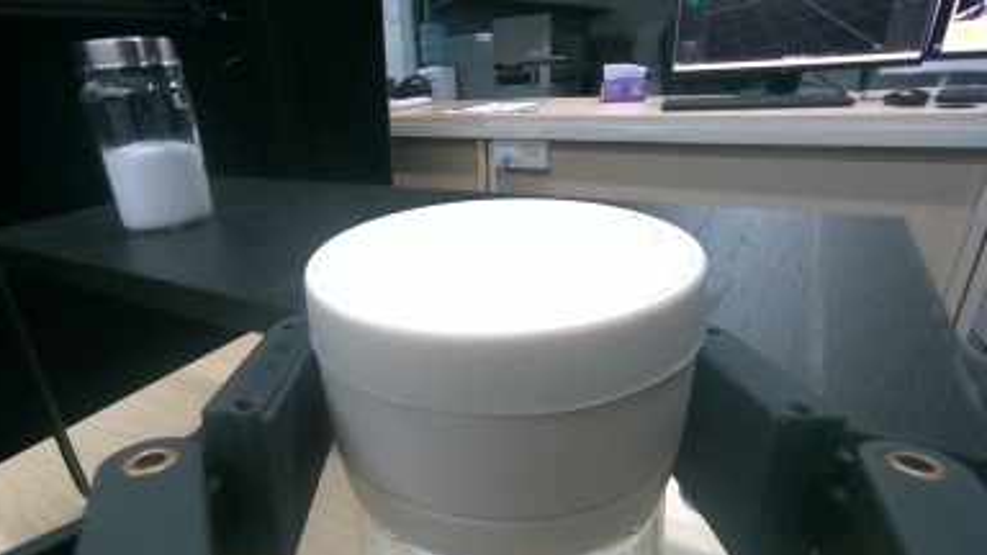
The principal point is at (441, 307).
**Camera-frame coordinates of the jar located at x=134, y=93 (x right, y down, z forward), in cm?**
(-16.0, -11.2, 29.0)

